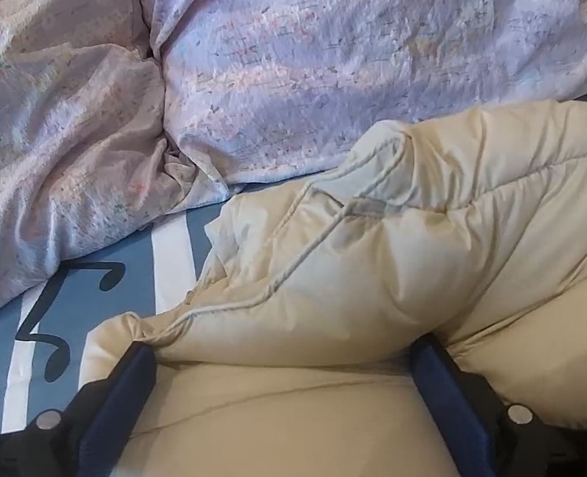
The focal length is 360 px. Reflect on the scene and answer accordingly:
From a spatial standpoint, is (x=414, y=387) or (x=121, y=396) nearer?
(x=121, y=396)

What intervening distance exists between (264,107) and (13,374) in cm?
25.4

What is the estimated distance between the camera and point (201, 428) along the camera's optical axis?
83 millimetres

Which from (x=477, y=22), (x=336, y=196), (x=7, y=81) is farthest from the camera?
(x=477, y=22)

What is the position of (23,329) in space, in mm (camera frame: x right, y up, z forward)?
(-203, -66, 205)

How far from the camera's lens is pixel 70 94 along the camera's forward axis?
200mm

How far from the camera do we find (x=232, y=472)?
0.073 metres

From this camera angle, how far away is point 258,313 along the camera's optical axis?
0.309ft

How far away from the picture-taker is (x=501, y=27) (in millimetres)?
206

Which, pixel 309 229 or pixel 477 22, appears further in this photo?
pixel 477 22

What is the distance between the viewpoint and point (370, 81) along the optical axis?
0.218m

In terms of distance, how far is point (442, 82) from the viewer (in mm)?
226

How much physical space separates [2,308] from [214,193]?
0.703 feet

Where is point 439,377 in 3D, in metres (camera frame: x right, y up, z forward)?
(0.040, -0.038, 0.087)

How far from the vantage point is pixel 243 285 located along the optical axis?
10.1 cm

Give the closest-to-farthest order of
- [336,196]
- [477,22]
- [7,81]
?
[336,196], [7,81], [477,22]

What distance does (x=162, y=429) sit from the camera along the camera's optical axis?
8.3 cm

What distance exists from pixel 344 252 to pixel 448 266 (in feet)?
0.094

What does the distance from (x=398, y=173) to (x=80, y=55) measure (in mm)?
233

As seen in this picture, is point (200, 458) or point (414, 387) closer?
point (200, 458)

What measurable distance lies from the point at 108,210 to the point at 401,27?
232 mm

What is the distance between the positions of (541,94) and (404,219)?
0.260 metres

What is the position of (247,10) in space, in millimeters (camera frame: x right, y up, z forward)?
(-29, 153, 201)
